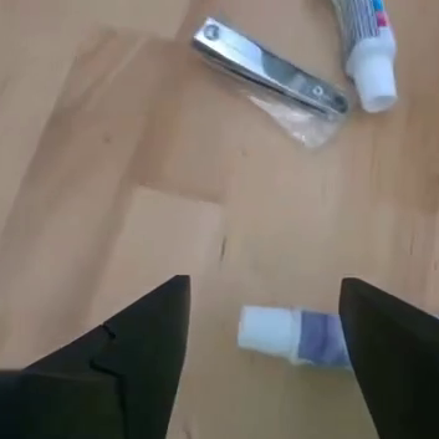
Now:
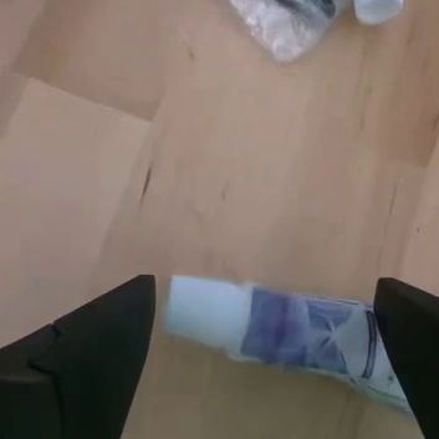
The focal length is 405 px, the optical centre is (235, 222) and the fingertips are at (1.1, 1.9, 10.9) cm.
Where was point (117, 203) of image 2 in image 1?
[203, 266]
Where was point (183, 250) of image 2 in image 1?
[252, 295]
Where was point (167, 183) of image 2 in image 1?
[236, 248]
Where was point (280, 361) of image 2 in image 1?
[326, 362]
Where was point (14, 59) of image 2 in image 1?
[125, 172]
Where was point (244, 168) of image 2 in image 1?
[290, 230]
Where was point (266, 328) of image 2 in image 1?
[313, 339]
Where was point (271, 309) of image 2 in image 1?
[315, 324]
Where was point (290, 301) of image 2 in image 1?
[328, 318]
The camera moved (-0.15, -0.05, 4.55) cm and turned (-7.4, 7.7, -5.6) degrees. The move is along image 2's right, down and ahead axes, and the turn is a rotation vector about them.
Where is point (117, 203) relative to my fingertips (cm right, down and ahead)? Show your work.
Match in image 1: (203, 266)
Lens distortion: small
With the camera's turn undone = (203, 266) rotated by (7.4, -7.7, 5.6) degrees = (146, 208)
Disparity in x = 146 - 117 = 29 px
Pixels from centre = 146 - 235 = -89 px
Depth = (focal length * move right - pixels from centre * move ahead) / disparity = (405 * (-0.15) - (-89) * 4.55) / 29 = (-60.75 - (-404.95)) / 29 = 344.2 / 29 = 11.9 cm
Right of the camera = (x - centre x) * depth / focal length = (117 - 235) * 11.9 / 405 = -3.5 cm
Down from the camera = (y - centre y) * depth / focal length = (203 - 222) * 11.9 / 405 = -0.6 cm
From the fingertips = (right, down, depth) - fingertips = (-3.5, -0.6, 11.9) - (1.1, 1.9, 10.9) = (-4.6, -2.5, 1.0) cm
Between the fingers? no
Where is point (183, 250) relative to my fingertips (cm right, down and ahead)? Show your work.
Match in image 1: (252, 295)
Lens distortion: small
With the camera's turn undone = (252, 295) rotated by (7.4, -7.7, 5.6) degrees = (193, 241)
Disparity in x = 193 - 183 = 10 px
Pixels from centre = 193 - 235 = -42 px
Depth = (focal length * move right - pixels from centre * move ahead) / disparity = (405 * (-0.15) - (-42) * 4.55) / 10 = (-60.75 - (-191.1)) / 10 = 130.35 / 10 = 13.0 cm
Right of the camera = (x - centre x) * depth / focal length = (183 - 235) * 13.0 / 405 = -1.7 cm
Down from the camera = (y - centre y) * depth / focal length = (250 - 222) * 13.0 / 405 = 0.9 cm
From the fingertips = (right, down, depth) - fingertips = (-1.7, 0.9, 13.0) - (1.1, 1.9, 10.9) = (-2.8, -1.0, 2.1) cm
Between the fingers? no
